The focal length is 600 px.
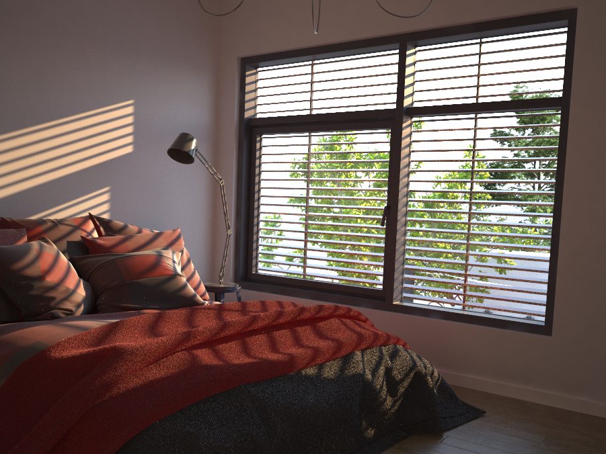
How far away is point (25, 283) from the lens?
2954 mm

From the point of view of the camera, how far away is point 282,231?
4.97 metres

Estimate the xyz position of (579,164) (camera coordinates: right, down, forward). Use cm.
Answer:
(160, -36, 345)

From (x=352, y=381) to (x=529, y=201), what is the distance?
188 cm

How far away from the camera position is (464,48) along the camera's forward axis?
159 inches

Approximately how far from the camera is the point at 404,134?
4207 mm

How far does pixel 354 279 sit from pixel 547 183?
1.56 m

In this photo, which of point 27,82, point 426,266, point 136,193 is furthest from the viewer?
point 136,193

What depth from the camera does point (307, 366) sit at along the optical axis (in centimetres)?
253

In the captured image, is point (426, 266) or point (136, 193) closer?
point (426, 266)

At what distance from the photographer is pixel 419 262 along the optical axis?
4.23 meters

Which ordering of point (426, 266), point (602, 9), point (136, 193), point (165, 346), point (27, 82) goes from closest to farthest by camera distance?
point (165, 346) → point (602, 9) → point (27, 82) → point (426, 266) → point (136, 193)

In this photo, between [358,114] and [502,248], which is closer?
[502,248]

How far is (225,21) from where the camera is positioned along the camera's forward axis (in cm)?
509

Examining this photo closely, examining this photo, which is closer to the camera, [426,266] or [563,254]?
[563,254]

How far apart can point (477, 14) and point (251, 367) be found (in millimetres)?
2750

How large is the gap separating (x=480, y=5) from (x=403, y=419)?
2578mm

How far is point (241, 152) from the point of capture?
16.6ft

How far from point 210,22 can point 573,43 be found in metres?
2.85

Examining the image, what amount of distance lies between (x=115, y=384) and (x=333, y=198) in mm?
2920

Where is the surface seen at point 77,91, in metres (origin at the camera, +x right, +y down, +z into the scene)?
(-1.51, -0.91, 4.07)

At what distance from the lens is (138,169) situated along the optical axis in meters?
4.51

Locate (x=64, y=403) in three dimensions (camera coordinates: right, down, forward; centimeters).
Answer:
(-77, 57, 190)
